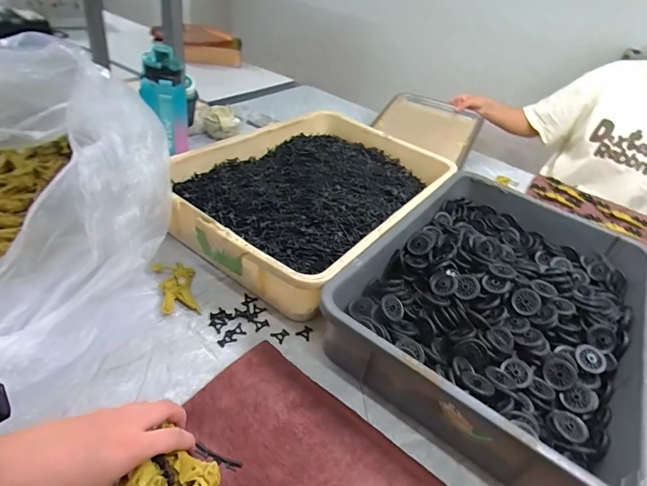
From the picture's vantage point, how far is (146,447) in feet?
1.10

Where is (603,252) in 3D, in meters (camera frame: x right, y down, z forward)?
(0.506, 0.017, 0.720)

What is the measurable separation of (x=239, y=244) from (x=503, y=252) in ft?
1.44

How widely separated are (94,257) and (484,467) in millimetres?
529

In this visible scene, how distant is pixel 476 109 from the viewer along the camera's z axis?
1145 mm

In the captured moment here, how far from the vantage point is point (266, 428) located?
0.43 metres

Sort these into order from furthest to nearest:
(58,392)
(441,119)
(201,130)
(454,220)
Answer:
(441,119)
(201,130)
(454,220)
(58,392)

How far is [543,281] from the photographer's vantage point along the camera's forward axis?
1.983 feet

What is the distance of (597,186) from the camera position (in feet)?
3.55

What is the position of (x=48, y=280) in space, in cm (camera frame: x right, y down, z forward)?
(-33.2, 4.5, 47.9)

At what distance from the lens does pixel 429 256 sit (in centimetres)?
63.7

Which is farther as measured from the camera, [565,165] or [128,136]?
[565,165]

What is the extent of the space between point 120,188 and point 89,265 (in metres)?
0.11

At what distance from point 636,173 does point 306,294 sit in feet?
3.31

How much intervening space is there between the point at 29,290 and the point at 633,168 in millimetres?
1301

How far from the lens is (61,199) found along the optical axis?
1.579 ft

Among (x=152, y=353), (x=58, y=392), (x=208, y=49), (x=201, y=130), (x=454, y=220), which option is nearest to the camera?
(x=58, y=392)

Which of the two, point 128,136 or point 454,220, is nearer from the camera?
point 128,136

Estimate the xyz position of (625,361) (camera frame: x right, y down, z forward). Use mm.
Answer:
(392, 154, 517)

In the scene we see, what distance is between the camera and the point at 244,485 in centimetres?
38.0

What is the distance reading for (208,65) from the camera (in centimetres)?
137.5

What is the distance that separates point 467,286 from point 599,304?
0.653 feet

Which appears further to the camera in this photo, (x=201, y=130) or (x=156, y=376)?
(x=201, y=130)
